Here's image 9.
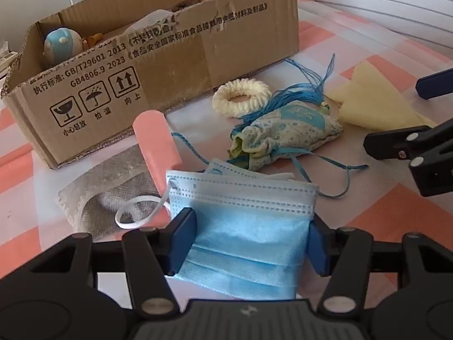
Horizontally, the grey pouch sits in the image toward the left.
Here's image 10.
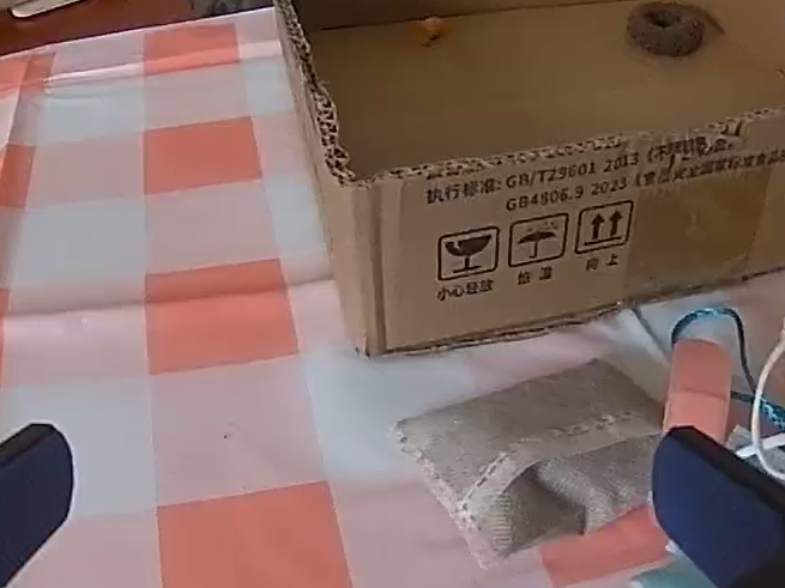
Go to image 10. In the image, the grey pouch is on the right.
